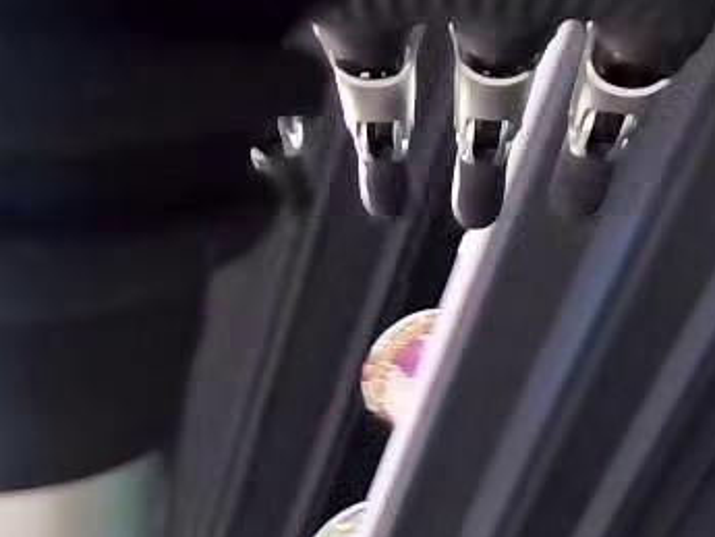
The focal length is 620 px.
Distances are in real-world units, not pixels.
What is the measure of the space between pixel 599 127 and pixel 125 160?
11.2cm

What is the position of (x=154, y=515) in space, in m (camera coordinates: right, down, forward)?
(-0.026, 0.032, 0.079)

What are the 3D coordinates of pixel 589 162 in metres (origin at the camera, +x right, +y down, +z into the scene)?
(0.063, -0.028, 0.171)

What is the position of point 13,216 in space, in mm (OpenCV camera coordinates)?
(-28, -4, 53)

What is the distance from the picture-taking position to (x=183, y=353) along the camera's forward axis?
7.2cm

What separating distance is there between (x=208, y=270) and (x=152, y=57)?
0.072ft

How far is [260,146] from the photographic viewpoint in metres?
0.065

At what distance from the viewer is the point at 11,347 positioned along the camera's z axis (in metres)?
0.058

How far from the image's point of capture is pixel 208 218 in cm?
6.2

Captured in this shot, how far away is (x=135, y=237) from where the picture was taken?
0.189 ft

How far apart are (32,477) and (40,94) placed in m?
0.041

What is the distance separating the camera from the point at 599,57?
0.344ft

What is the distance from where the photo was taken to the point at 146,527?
0.078 meters

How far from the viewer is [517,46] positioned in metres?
0.113

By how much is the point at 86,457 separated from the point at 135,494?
0.034ft

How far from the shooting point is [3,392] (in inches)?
2.37
